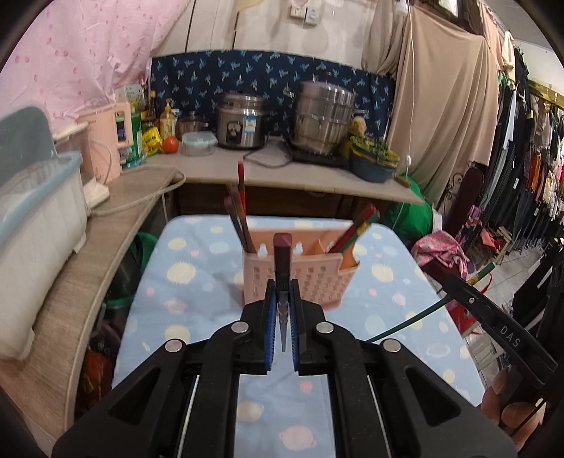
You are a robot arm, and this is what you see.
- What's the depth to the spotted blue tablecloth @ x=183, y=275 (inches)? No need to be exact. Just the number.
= 16
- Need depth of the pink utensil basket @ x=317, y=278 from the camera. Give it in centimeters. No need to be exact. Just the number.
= 32
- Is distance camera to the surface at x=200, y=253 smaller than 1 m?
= yep
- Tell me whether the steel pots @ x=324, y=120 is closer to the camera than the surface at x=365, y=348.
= nope
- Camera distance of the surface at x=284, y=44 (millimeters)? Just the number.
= 926
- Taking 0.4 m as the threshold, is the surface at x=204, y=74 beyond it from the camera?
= yep
